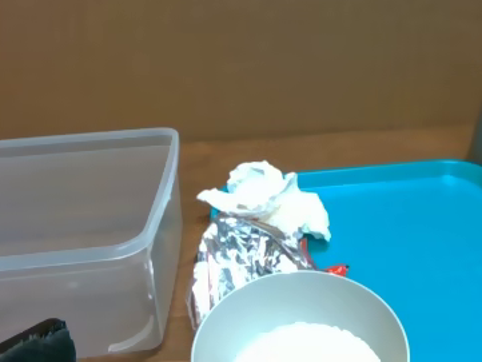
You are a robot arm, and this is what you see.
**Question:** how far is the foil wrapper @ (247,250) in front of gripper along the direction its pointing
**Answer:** It's 20.1 cm.

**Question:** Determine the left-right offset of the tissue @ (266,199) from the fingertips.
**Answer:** Close to 1.3 cm to the left.

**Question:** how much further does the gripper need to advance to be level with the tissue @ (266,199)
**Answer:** 27.4 cm from the fingertips.

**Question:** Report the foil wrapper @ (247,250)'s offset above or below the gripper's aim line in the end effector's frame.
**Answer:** It's 11.2 cm down.

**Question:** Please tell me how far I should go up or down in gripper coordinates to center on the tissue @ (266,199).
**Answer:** Move 10.7 cm down.

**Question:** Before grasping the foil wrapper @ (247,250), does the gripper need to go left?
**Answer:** yes

